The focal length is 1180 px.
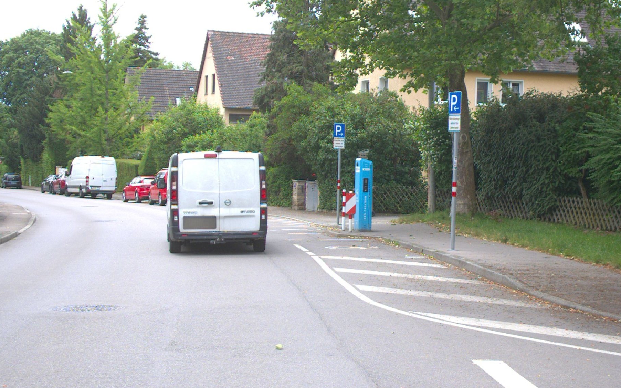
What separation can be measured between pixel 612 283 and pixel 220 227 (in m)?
7.75

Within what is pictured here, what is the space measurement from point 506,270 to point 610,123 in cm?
1127

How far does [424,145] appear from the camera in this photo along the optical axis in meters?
43.3

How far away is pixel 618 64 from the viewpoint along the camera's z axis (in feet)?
97.1

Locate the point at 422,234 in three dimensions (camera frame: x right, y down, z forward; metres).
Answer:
(2.59, 0.95, 27.39)

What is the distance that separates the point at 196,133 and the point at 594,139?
1744 inches

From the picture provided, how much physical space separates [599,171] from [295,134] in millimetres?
17197

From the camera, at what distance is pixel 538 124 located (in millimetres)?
30978

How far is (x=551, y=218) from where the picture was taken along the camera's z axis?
30.9 m

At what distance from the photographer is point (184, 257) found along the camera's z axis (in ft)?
70.5

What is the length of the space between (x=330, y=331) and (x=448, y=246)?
487 inches

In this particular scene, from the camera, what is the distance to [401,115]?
42665 mm

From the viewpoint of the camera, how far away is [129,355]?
9.96m

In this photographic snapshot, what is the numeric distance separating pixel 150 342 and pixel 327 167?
33435mm

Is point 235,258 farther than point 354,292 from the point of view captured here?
Yes

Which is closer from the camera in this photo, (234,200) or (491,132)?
(234,200)

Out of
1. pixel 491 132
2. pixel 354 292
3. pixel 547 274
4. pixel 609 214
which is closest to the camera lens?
pixel 354 292

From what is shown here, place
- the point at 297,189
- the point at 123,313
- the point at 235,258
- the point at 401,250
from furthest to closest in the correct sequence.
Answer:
1. the point at 297,189
2. the point at 401,250
3. the point at 235,258
4. the point at 123,313

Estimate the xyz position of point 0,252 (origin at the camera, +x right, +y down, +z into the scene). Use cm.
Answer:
(-602, 112, 2285)

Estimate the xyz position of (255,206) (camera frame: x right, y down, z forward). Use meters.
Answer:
(-1.00, 0.23, 21.47)

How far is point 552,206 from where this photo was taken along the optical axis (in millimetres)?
30651

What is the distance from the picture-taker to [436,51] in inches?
1189

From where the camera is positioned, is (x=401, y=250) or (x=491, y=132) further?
(x=491, y=132)
